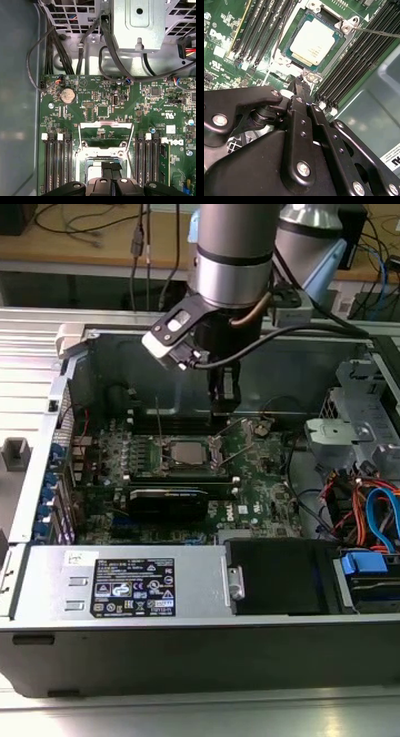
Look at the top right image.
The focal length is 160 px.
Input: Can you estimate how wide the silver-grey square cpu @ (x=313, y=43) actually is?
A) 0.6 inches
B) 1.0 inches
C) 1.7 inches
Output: C
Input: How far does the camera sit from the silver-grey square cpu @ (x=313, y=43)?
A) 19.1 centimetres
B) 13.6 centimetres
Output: A
